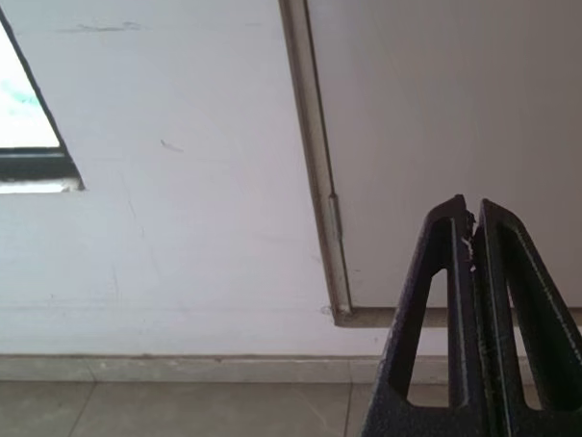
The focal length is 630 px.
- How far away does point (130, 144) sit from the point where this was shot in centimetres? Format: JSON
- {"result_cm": 109.7}
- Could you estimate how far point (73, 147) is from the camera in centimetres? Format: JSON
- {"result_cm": 112.5}
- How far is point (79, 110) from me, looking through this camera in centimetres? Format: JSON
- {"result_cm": 107.5}
